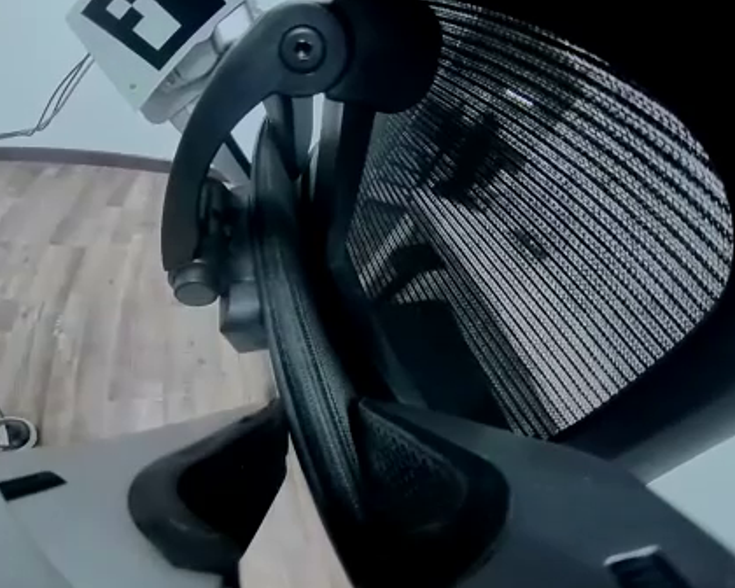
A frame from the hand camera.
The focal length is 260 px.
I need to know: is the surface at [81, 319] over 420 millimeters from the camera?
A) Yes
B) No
A
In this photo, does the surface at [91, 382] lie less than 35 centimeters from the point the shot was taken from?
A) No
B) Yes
A
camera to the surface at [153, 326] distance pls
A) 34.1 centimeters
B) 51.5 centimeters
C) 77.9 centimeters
C
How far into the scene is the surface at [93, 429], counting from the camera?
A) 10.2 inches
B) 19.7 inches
B
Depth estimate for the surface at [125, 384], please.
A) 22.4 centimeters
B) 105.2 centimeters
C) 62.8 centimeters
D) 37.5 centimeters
C
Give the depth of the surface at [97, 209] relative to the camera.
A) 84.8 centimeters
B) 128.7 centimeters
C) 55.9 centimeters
A
